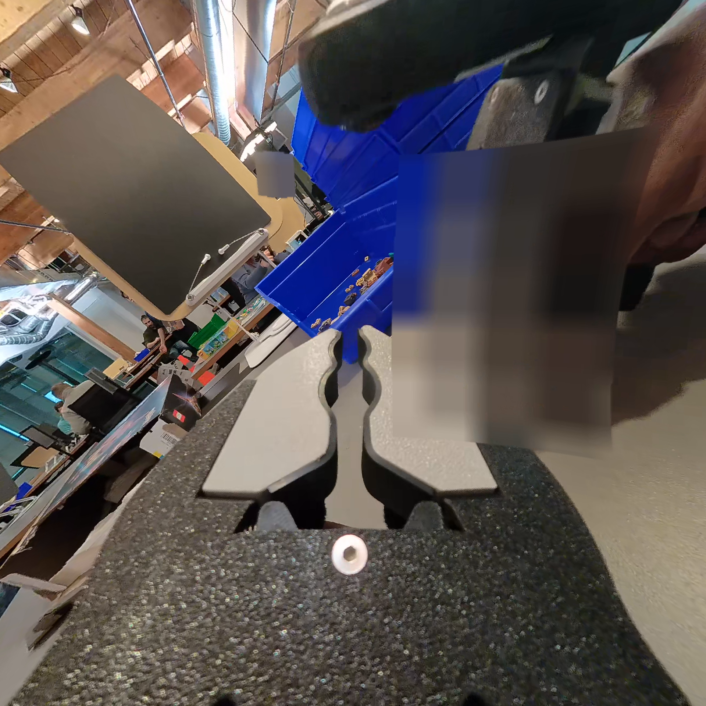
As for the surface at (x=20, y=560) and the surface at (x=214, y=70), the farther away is the surface at (x=214, y=70).
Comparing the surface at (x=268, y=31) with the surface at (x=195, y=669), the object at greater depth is the surface at (x=268, y=31).
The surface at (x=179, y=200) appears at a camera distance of 57.6 centimeters.
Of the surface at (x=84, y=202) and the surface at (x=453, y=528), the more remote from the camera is the surface at (x=84, y=202).
